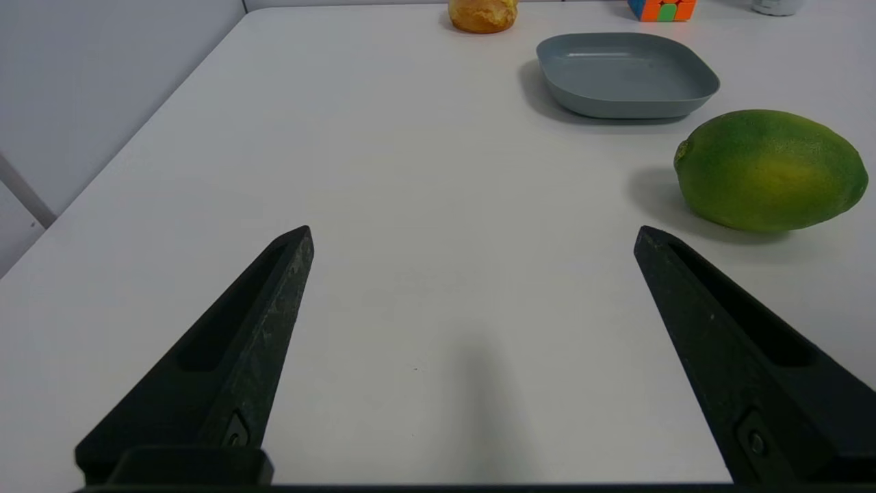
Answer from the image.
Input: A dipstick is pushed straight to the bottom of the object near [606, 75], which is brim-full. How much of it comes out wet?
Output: 0.021 m
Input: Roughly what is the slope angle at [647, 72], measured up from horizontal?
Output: 6°
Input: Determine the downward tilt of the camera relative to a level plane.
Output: 45°
